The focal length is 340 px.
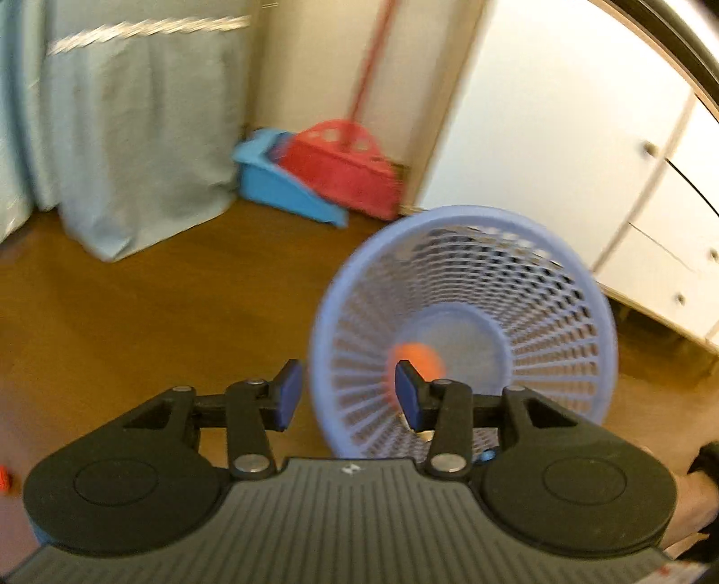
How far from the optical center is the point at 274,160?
0.625 m

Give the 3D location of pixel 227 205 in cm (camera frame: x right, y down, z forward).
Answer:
(-25.3, -16.5, 61.2)

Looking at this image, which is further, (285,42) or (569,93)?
(285,42)

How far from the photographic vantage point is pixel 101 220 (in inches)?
15.99

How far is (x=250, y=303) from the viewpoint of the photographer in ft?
1.522

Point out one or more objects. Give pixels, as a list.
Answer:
- lavender basket [468, 225]

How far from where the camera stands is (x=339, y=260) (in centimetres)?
57.7

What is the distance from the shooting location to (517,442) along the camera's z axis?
0.209 ft

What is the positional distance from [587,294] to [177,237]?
23.01 inches

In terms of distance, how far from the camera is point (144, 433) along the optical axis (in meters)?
0.062

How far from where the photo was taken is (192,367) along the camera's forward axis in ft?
1.214

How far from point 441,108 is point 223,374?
18.38 inches

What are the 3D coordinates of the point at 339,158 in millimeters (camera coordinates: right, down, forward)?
(-33, -261, 636)

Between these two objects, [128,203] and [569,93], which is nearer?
[569,93]

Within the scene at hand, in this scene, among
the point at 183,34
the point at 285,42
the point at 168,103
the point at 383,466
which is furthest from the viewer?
the point at 285,42

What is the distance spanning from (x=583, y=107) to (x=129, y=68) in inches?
25.96

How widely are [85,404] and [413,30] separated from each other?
0.832 meters

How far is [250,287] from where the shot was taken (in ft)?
1.593
